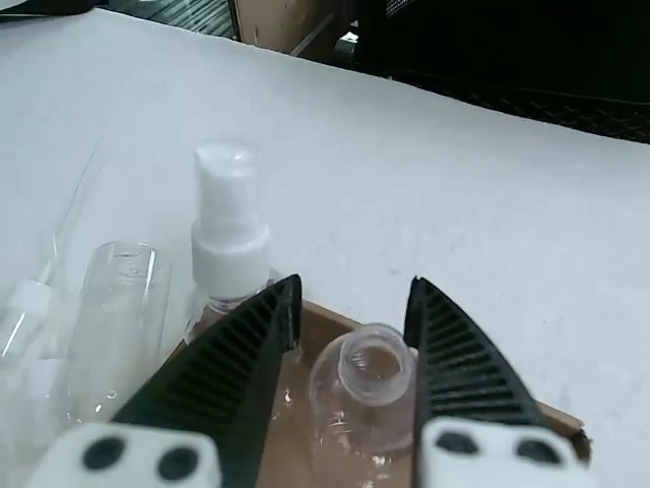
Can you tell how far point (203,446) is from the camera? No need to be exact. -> It's 8 centimeters away.
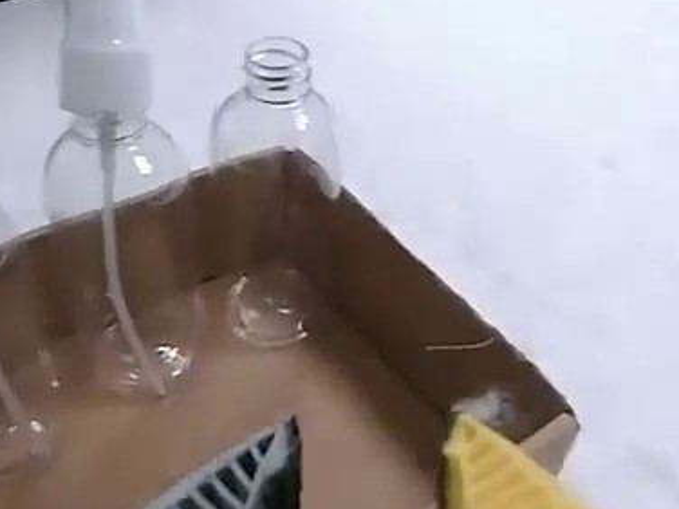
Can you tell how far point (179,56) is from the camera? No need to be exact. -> It's 56 centimeters away.
